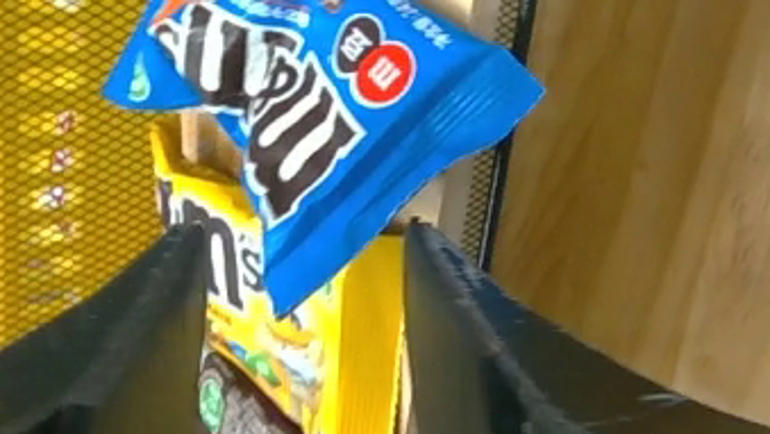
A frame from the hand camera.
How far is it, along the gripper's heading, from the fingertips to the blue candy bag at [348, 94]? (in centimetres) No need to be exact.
4 centimetres.
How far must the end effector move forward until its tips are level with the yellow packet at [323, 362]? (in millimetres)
15 millimetres.
